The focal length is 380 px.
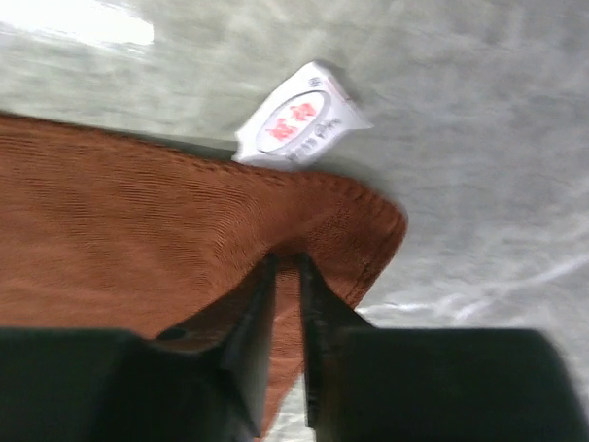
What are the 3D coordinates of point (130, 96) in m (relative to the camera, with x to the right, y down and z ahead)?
(-0.044, -0.033, 0.102)

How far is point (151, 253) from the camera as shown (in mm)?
148

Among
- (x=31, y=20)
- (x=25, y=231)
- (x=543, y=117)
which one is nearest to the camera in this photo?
(x=31, y=20)

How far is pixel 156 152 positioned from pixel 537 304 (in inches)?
7.18

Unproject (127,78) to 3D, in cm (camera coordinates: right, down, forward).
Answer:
(-4.3, -3.7, 9.8)

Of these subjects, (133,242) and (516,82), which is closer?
(516,82)

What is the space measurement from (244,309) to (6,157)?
86 millimetres

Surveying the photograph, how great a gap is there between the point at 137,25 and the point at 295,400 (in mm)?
238

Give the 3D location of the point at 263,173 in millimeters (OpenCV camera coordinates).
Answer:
(-10, -15, 119)

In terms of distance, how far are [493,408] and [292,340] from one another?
16.9 cm

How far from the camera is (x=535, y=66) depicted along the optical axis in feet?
0.323

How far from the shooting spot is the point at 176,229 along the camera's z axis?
139 mm

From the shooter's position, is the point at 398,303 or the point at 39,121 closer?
the point at 39,121

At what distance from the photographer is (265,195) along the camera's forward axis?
12.6cm

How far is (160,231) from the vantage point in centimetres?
14.0

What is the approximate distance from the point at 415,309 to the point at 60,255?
154mm

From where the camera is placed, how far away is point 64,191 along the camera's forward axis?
4.92 inches

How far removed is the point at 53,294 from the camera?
0.165 metres

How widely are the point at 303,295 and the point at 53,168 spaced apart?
86 millimetres

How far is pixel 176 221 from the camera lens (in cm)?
13.6

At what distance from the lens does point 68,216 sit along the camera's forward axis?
133 millimetres

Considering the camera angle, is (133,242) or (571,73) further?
(133,242)

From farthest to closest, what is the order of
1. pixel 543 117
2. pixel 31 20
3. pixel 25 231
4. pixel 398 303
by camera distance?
pixel 398 303 > pixel 25 231 > pixel 543 117 > pixel 31 20
